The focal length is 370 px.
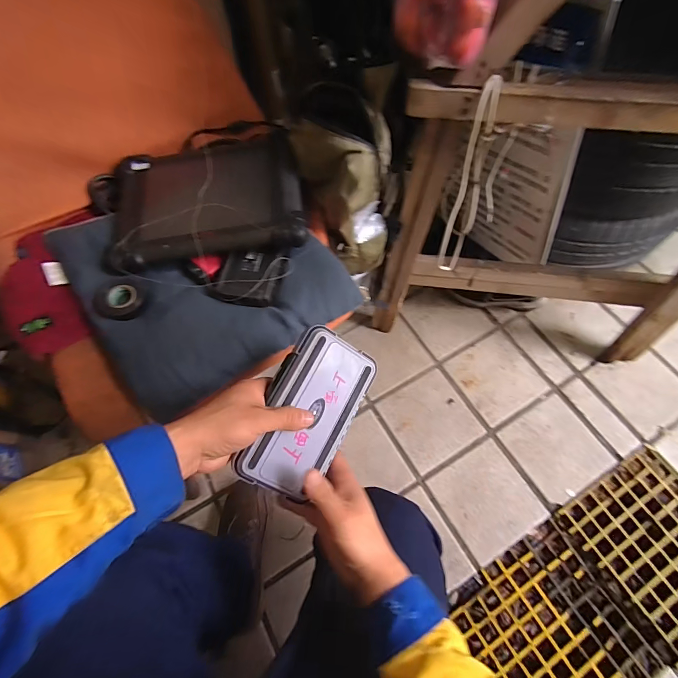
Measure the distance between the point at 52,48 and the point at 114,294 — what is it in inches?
13.84

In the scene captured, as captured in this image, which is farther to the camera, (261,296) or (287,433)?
(261,296)

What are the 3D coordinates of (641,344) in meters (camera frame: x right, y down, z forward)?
(0.713, 0.015, 0.867)

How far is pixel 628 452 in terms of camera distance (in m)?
0.864

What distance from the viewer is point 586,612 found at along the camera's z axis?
0.734m

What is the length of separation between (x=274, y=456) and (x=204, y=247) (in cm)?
32.1

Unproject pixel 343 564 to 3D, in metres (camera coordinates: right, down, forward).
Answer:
(0.004, 0.239, 0.390)

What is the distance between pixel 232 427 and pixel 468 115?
520 millimetres

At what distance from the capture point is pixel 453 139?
588 mm

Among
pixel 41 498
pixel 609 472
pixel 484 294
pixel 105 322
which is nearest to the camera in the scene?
pixel 41 498

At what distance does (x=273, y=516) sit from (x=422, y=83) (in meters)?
0.814

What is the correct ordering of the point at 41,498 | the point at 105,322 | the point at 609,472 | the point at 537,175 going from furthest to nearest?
the point at 609,472, the point at 537,175, the point at 105,322, the point at 41,498

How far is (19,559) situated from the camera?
0.255m

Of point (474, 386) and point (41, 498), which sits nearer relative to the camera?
point (41, 498)

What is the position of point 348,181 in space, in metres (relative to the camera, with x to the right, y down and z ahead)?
(0.014, -0.232, 0.547)

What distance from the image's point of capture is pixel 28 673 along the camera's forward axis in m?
0.264

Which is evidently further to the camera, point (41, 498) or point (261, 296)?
point (261, 296)

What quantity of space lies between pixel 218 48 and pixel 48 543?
660mm

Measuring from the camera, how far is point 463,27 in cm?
42.1

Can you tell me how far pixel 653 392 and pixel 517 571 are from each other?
1.858ft

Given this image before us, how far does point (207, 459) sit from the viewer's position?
0.367 m

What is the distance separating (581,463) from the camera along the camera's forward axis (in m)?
0.851

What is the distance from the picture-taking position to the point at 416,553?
57.6cm
